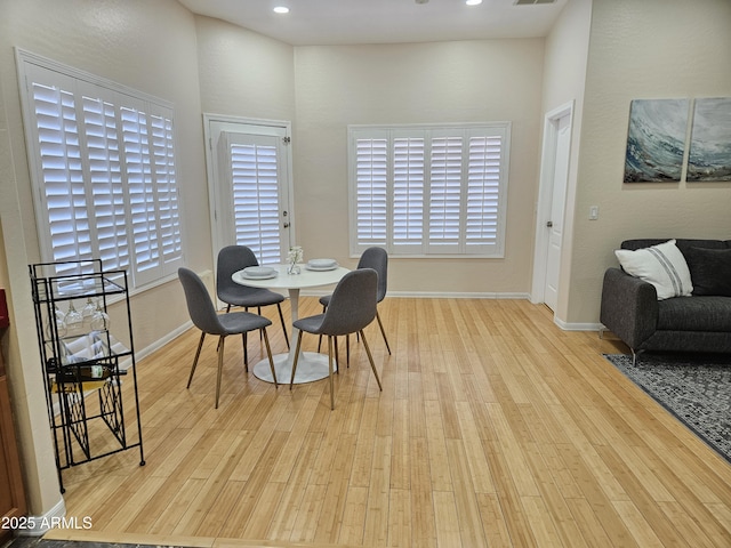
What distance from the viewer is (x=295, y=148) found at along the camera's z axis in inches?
219

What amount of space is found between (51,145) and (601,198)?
418cm

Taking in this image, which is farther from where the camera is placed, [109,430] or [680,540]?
[109,430]

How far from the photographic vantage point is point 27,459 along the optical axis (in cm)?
183

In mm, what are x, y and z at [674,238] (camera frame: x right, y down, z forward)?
(2742, -319, 4090)

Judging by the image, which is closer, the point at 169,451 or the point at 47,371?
the point at 47,371

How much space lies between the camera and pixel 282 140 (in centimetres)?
538

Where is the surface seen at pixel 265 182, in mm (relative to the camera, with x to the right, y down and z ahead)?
(-1137, -1046, 5242)

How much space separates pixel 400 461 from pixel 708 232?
11.8 feet

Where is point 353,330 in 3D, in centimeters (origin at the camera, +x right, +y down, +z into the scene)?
(-8, 36, 295)

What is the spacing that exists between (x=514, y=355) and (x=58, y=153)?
11.6ft

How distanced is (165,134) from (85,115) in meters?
1.04

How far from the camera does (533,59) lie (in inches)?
203

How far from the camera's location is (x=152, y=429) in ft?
8.72

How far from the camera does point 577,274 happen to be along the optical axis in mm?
4227

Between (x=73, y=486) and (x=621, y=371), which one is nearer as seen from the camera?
(x=73, y=486)

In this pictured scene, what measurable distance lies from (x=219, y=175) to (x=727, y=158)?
4.74m

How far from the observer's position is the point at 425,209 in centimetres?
557

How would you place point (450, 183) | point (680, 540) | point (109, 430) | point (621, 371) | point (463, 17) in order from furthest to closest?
1. point (450, 183)
2. point (463, 17)
3. point (621, 371)
4. point (109, 430)
5. point (680, 540)

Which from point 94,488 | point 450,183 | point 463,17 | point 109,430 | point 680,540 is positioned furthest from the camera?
point 450,183

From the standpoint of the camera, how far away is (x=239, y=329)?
2.97 m

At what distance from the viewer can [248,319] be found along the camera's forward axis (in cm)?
318

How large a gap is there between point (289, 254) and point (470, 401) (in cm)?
161
